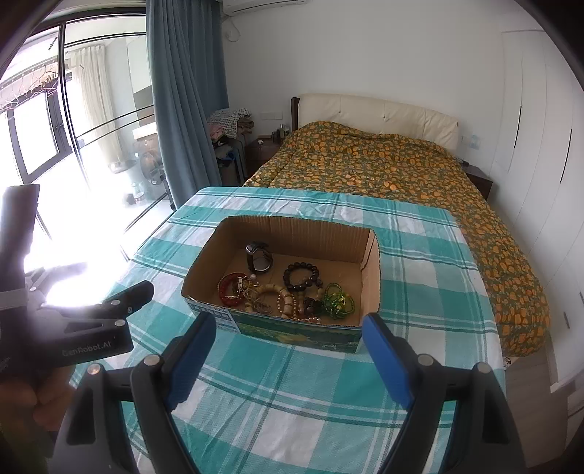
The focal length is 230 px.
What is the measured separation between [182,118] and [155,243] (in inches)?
55.84

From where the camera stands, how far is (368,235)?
391 millimetres

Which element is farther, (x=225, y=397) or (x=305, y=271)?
(x=305, y=271)

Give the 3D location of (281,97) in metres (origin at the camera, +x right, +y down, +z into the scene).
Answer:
(-0.068, -1.656, 1.992)

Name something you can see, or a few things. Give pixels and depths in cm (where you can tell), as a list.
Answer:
- orange patterned cover (402, 171): 147.3 cm
- red bracelet (230, 290)
- teal checked cloth (292, 394): 27.1 cm
- open cardboard box (371, 263)
- green bead string (339, 301)
- dark bead bracelet (302, 278)

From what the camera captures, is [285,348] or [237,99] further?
[237,99]

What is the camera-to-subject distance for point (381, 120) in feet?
5.638

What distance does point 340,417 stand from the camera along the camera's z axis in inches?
9.35

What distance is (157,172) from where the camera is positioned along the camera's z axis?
6.655 feet

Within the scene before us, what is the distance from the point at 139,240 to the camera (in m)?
1.732

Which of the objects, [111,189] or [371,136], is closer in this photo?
[371,136]

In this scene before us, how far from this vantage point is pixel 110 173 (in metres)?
2.086

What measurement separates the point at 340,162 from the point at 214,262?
1510 millimetres

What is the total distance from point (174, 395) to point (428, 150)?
2288mm

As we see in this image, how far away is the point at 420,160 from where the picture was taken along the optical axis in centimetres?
158.8

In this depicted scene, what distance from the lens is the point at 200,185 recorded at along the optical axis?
1795 mm

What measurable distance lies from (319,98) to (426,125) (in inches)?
42.94

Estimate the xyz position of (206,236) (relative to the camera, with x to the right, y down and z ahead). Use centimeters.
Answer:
(-21.1, -4.1, 55.2)
